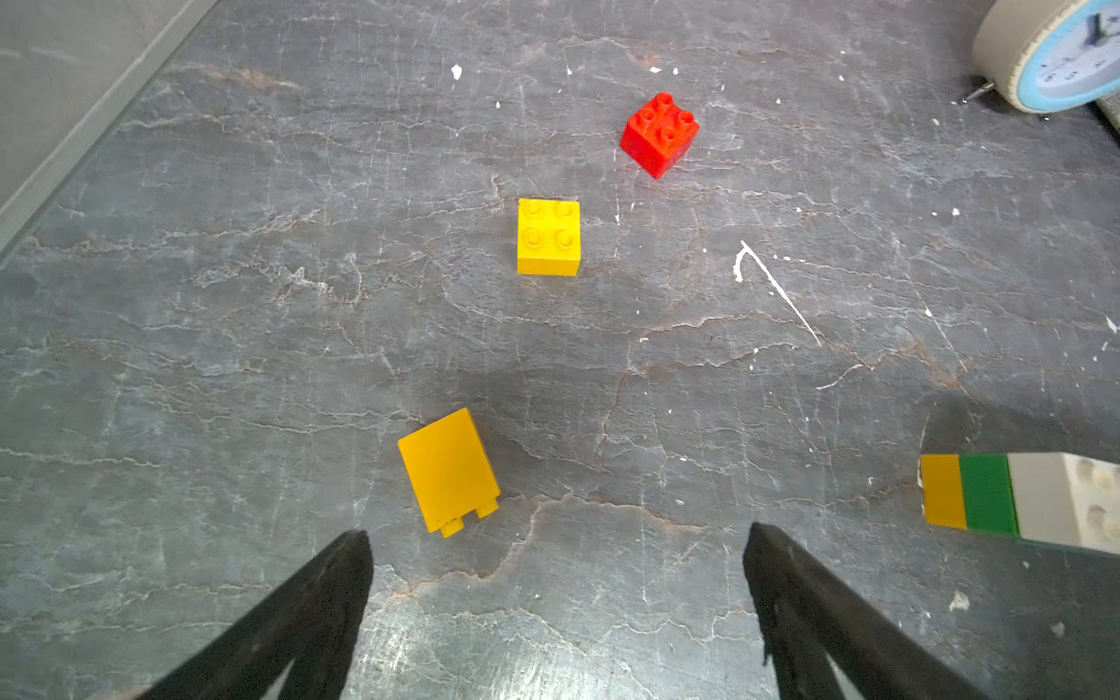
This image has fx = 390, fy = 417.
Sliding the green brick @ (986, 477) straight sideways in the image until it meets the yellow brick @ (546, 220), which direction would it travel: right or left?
Left
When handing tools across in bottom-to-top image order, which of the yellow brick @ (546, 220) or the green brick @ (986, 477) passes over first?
The green brick
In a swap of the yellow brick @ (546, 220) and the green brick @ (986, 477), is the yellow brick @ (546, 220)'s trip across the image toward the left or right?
Right
